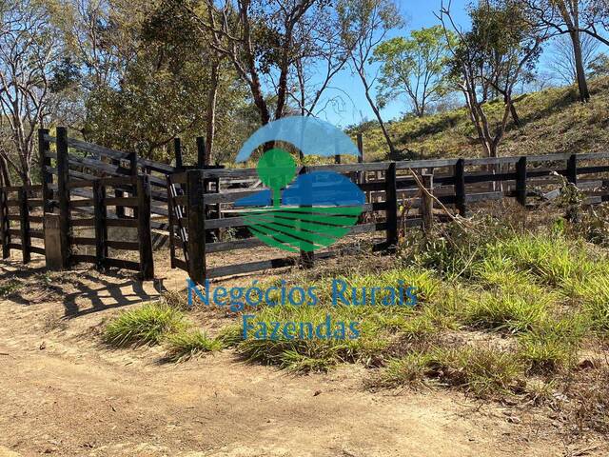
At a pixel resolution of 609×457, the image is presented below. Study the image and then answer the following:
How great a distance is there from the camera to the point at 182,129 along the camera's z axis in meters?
20.8

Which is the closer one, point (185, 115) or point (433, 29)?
point (185, 115)

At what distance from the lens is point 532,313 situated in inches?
181

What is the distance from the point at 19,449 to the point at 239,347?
1874mm

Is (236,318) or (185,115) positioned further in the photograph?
(185,115)

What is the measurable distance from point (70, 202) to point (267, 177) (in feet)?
12.1

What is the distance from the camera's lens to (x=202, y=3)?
17453mm

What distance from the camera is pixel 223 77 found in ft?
71.4

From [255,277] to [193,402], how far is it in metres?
3.84

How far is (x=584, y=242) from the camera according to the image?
7039 millimetres

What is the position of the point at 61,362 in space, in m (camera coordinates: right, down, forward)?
(-2.24, 1.23, 4.95)

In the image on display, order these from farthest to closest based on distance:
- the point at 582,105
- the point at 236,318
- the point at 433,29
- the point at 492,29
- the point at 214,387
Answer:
the point at 433,29 → the point at 582,105 → the point at 492,29 → the point at 236,318 → the point at 214,387

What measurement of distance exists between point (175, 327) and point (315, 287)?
5.27 feet

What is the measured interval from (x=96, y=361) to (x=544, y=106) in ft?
101

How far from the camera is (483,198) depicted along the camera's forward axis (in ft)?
29.8

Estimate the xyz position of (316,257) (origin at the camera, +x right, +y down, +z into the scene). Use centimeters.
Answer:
(17, 42, 785)

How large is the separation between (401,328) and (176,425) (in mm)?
2136

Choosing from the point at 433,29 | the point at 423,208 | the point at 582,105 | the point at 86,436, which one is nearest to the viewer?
the point at 86,436

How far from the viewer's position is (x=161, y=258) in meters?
10.1

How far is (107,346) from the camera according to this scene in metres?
5.29

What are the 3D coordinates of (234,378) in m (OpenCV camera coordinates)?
(-0.54, 1.15, 4.12)

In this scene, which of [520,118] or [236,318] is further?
[520,118]

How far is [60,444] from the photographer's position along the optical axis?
3.24m
